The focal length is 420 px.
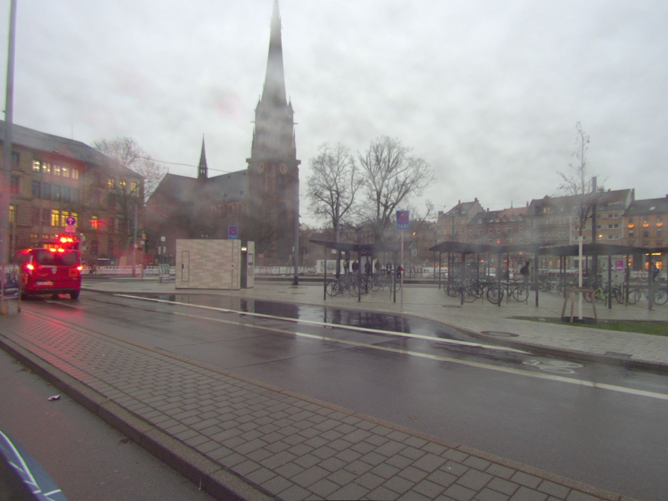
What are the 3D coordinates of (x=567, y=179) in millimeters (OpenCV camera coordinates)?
(7121, -2111, 12459)

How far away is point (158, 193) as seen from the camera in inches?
2696

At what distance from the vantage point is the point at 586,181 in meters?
12.0

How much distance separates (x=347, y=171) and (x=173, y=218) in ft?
96.9

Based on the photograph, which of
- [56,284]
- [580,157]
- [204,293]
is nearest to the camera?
[580,157]

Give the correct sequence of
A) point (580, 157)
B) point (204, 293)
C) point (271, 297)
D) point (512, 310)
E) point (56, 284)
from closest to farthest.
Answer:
1. point (580, 157)
2. point (512, 310)
3. point (56, 284)
4. point (271, 297)
5. point (204, 293)

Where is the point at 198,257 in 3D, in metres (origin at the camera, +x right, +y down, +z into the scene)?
(-7.60, 0.38, 23.76)

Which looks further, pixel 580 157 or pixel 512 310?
pixel 512 310

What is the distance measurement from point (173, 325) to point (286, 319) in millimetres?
13879

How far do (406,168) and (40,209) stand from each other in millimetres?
61873

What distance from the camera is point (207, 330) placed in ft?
76.6

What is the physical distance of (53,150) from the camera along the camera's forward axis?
77.8 meters

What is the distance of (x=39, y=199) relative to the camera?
239 ft

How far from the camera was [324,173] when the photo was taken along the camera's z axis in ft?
215

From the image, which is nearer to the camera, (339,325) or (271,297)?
(271,297)

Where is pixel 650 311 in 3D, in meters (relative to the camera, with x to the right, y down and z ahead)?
(11.99, 2.24, 15.35)

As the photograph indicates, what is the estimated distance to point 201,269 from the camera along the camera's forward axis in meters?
23.7

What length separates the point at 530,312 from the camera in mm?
14957

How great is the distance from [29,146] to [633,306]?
86642 mm

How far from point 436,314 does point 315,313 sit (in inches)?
151

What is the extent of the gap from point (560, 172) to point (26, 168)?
81.6 metres

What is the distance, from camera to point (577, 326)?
1071 centimetres

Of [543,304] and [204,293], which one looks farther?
[204,293]
